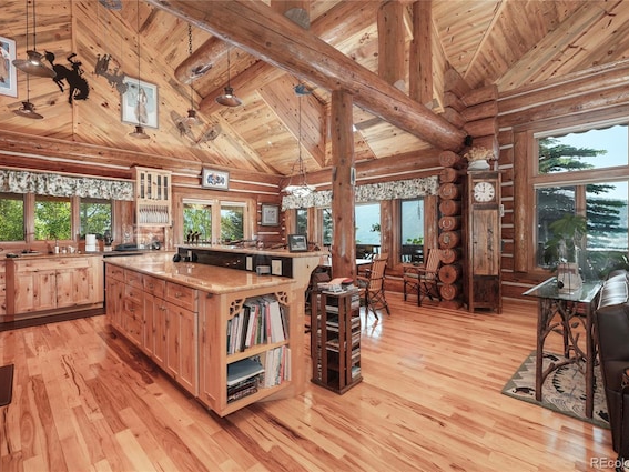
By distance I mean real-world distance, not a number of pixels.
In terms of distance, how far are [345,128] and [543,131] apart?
401 cm

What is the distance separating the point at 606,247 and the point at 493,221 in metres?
1.65

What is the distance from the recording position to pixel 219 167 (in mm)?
7461

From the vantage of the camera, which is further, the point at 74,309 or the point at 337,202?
the point at 74,309

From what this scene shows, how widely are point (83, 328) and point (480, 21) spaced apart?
7.14 m

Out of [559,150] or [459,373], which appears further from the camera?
[559,150]

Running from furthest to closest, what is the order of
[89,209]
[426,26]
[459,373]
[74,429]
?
1. [89,209]
2. [426,26]
3. [459,373]
4. [74,429]

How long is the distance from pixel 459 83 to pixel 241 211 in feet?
18.3

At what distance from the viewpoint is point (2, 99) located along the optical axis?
183 inches

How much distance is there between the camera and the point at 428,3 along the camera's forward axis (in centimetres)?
439

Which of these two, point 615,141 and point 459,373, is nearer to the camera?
point 459,373

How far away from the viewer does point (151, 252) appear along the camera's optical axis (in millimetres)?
5805

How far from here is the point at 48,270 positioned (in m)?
4.69

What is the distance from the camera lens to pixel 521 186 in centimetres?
535

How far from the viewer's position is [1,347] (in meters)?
3.46

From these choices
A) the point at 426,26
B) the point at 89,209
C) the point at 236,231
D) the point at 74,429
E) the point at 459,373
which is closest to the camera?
the point at 74,429

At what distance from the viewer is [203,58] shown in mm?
4993

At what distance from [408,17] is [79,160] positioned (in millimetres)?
5993

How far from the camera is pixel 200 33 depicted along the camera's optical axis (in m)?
5.17

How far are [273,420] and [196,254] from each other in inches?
85.1

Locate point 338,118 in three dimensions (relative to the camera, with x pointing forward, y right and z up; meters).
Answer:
(3.25, 0.25, 1.23)

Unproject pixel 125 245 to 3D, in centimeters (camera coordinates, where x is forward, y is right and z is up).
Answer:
(564, -350, -19)

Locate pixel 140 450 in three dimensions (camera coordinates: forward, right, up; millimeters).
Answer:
(1853, -1060, -1301)
